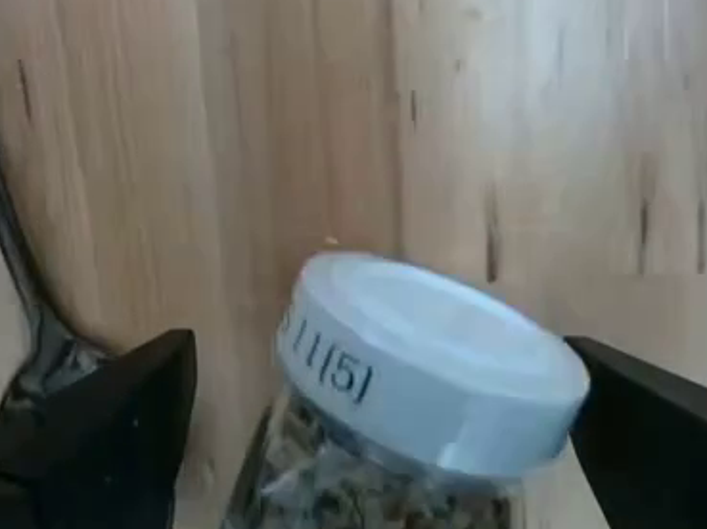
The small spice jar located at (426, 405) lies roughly 0.03 m from the fingertips.
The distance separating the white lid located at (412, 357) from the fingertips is 0.03 m.
